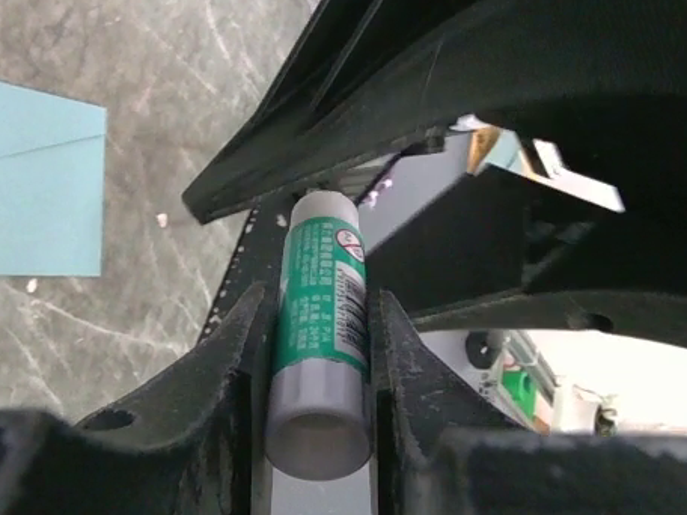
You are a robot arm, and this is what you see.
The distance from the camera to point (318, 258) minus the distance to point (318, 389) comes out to 0.049 m.
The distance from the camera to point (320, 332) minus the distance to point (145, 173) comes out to -0.342 m.
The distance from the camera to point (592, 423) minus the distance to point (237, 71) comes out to 0.595 m.
